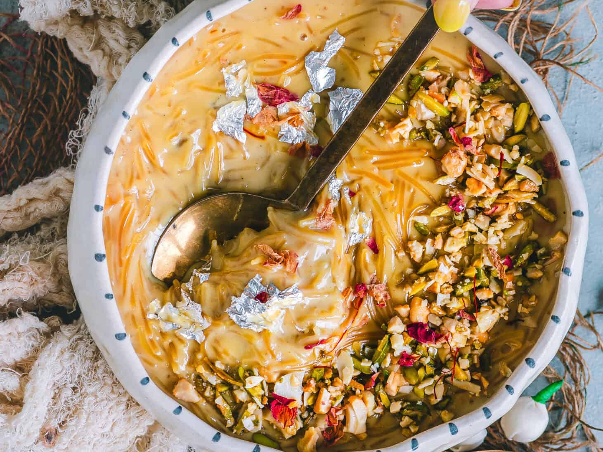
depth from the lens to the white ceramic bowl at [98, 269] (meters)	0.39
